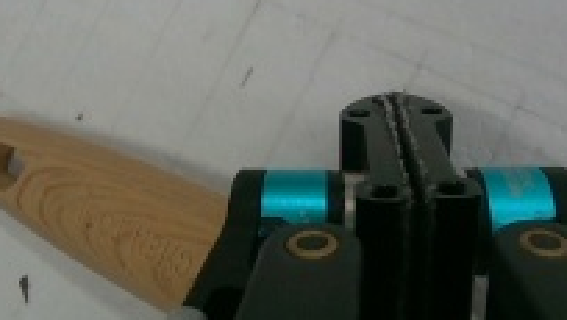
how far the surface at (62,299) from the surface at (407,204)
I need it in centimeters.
9 centimetres
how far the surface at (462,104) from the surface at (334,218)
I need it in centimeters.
4 centimetres
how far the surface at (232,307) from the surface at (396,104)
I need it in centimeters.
5 centimetres
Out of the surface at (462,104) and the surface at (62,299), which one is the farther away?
The surface at (62,299)
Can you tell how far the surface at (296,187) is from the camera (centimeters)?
8 centimetres
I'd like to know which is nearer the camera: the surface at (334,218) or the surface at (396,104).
The surface at (334,218)
